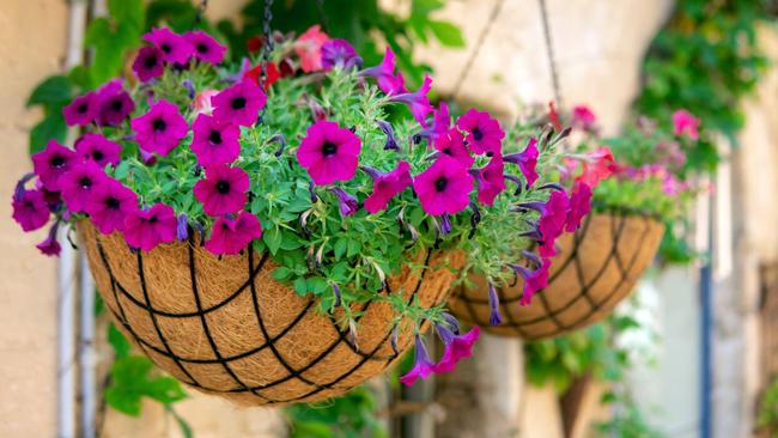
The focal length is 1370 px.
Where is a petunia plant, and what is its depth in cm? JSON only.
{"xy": [305, 172], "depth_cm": 129.0}
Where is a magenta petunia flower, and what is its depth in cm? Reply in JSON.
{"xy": [329, 153], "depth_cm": 122.6}
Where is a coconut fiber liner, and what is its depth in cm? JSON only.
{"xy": [250, 318], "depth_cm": 129.8}
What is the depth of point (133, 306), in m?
1.343
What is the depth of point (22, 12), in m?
1.709
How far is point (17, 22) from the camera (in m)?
1.702
